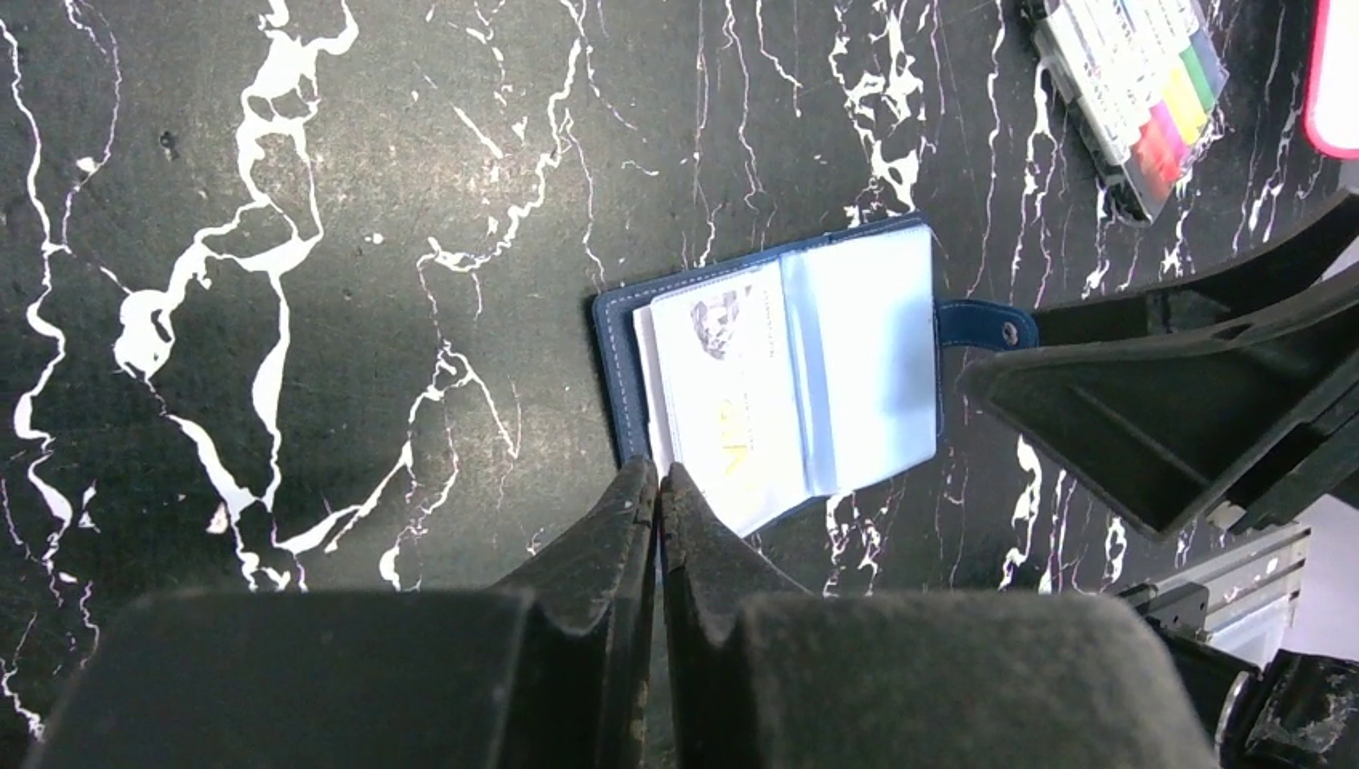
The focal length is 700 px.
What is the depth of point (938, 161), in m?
0.293
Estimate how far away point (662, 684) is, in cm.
25.8
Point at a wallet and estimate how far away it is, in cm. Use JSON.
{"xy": [871, 329], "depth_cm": 26.3}
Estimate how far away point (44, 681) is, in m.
0.162
